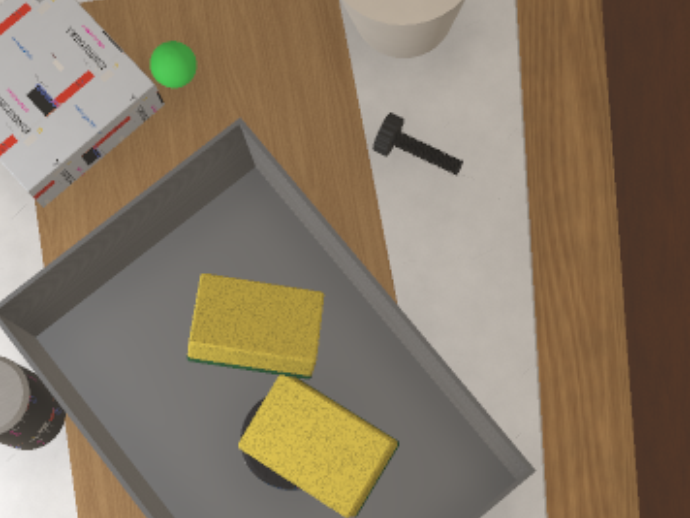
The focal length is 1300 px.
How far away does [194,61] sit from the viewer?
1213 mm

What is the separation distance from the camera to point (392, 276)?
118.3 cm

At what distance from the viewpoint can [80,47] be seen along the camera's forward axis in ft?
3.917

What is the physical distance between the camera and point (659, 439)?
1.853 meters

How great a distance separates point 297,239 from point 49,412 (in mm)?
267

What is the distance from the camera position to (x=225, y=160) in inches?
45.05

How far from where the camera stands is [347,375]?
116.0 centimetres

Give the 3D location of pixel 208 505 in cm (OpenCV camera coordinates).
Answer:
(-11.9, 21.5, 113.9)

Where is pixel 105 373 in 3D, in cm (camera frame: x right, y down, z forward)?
(-21.4, 10.3, 117.1)

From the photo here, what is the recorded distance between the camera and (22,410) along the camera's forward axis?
1049 mm

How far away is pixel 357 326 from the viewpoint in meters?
1.170

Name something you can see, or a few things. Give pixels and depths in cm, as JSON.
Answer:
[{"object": "ball", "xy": [173, 64], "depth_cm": 119.8}, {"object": "sponge", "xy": [318, 445], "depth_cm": 107.0}, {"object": "bolt", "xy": [411, 146], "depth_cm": 118.7}]
